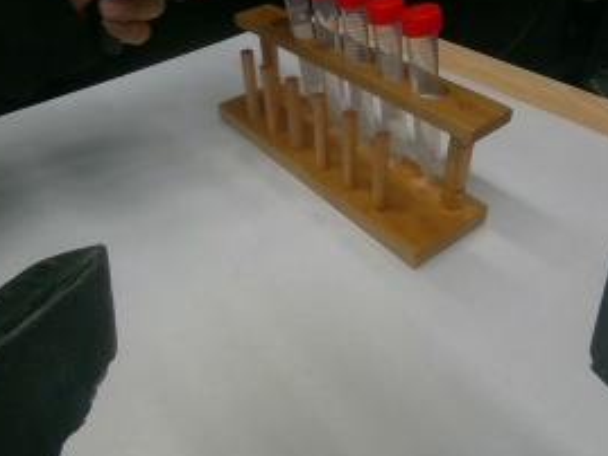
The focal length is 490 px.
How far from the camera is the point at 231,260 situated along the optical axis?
31.7cm

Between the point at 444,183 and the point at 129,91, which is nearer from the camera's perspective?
the point at 444,183

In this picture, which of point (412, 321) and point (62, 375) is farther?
point (412, 321)

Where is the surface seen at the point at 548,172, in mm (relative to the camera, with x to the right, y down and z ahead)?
(182, -41, 367)

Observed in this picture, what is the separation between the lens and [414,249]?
0.970ft

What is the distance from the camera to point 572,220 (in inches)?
12.92

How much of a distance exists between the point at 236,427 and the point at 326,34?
10.14 inches

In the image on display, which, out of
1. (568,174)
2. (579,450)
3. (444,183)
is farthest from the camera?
(568,174)

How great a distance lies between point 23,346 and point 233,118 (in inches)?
14.77

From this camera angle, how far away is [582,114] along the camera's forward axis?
0.461 m

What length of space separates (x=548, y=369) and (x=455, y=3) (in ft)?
4.818

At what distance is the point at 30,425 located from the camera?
0.208 feet

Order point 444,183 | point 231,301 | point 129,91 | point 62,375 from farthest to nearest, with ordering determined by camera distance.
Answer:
point 129,91 > point 444,183 > point 231,301 > point 62,375

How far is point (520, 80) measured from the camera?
1.689 feet

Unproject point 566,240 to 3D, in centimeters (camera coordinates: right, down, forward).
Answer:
(16.8, 0.8, 31.5)

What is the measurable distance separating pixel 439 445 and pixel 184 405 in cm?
12.5

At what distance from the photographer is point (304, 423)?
9.22 inches

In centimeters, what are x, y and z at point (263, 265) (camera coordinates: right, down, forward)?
(-2.6, 2.4, 31.3)

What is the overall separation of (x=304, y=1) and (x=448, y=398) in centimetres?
27.3

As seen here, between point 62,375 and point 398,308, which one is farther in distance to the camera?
point 398,308

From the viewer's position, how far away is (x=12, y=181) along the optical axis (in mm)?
392

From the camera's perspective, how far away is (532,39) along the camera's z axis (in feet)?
4.775

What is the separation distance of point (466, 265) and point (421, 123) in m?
0.092
